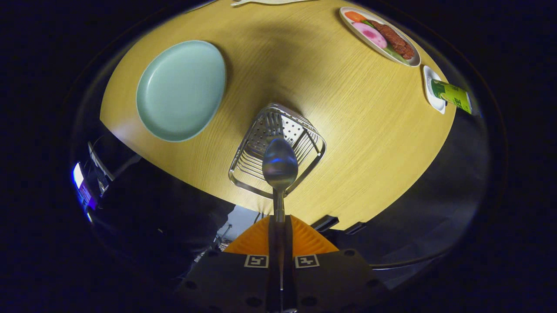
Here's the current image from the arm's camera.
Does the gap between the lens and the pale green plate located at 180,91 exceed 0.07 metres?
yep
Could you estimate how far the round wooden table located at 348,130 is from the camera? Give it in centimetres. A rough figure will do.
22 centimetres
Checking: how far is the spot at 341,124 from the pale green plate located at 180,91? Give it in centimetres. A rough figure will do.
31 centimetres
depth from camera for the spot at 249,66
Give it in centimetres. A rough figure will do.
17 centimetres
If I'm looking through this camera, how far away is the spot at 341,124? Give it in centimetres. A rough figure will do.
21 centimetres
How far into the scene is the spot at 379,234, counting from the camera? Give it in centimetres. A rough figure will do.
39 centimetres
